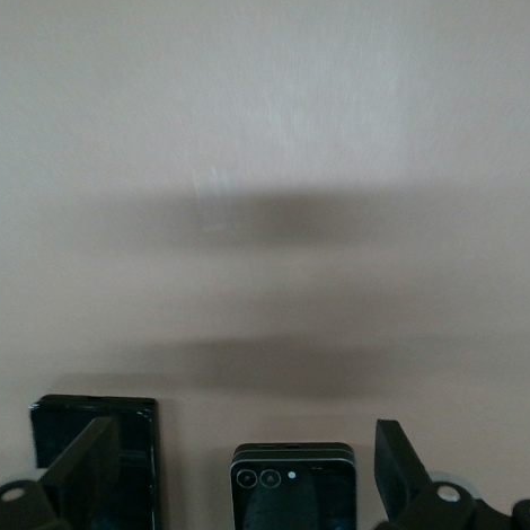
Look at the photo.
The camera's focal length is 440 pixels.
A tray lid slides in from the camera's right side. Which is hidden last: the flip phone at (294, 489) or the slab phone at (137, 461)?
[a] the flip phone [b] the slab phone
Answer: b
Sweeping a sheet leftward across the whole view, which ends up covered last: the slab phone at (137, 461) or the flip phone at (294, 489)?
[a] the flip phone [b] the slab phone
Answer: b
